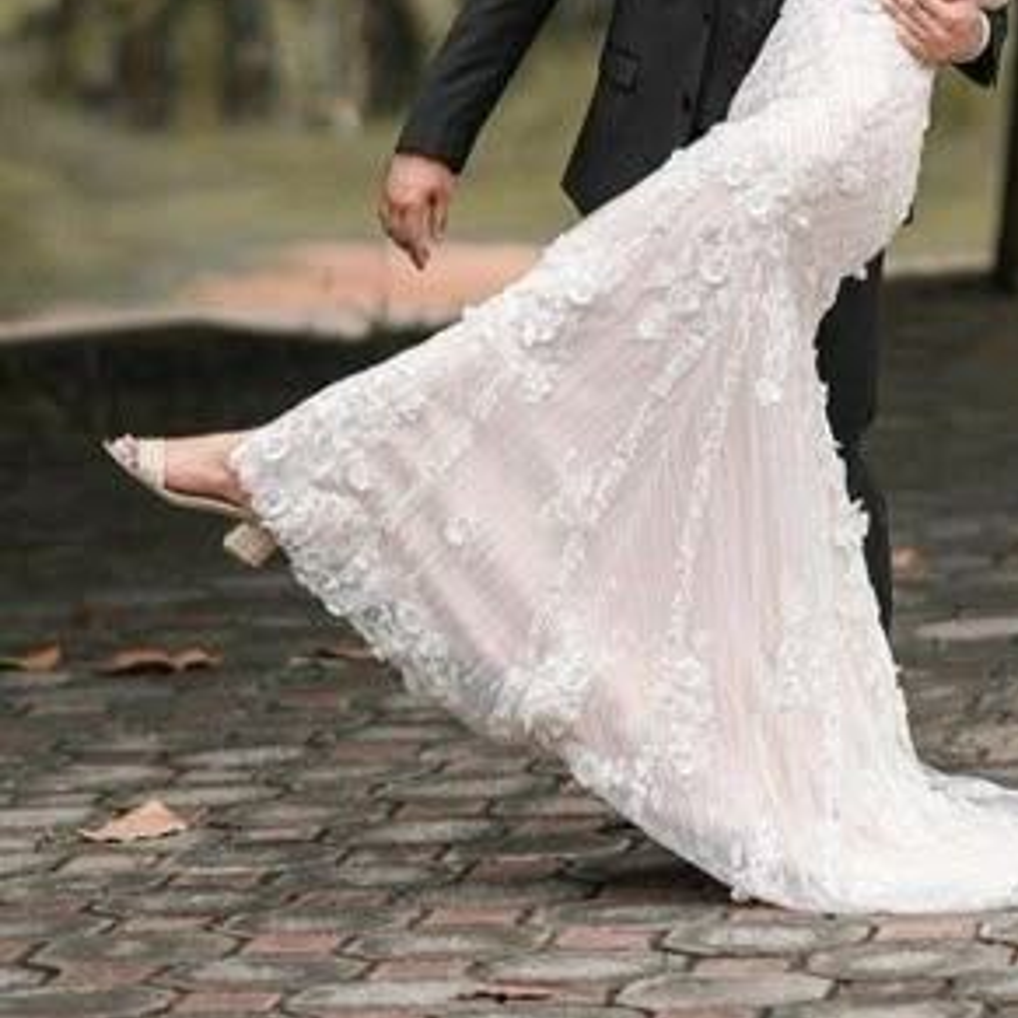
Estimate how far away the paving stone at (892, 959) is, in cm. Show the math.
Edge pixels: (793, 957), (1017, 951)
True size ≈ 30.4 cm
Size in the image = √((1017 - 793)² + (957 - 951)²) = 224 px
Focal length ≈ 8260 px
Distance from the camera = focal length · true size / size in the image = 8260 · 30.4 / 224 = 1121.0 cm
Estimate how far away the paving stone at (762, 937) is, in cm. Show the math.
Edge pixels: (662, 936), (866, 932)
True size ≈ 28.4 cm
Size in the image = √((866 - 662)² + (936 - 932)²) = 204 px
Distance from the camera = focal length · true size / size in the image = 8260 · 28.4 / 204 = 1149.9 cm
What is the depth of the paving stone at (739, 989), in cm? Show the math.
Edge pixels: (621, 989), (833, 984)
True size ≈ 27.7 cm
Size in the image = √((833 - 621)² + (989 - 984)²) = 212 px
Distance from the camera = focal length · true size / size in the image = 8260 · 27.7 / 212 = 1079.3 cm
